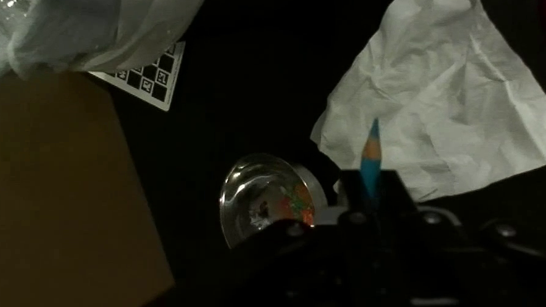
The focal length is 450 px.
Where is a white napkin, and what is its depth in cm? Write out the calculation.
Pixel: (439, 78)
Opposite edges: (331, 158), (507, 44)
Size in pixels = √((507 - 331)² + (158 - 44)²) = 210 px
Physical size ≈ 18.0 cm
Distance = focal length × physical size / size in pixels = 450 × 18.0 / 210 = 38.6 cm
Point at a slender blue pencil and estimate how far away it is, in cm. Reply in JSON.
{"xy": [371, 184], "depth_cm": 15.4}
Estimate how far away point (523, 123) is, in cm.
31.6
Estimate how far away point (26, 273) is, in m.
0.482
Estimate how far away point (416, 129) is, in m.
0.365
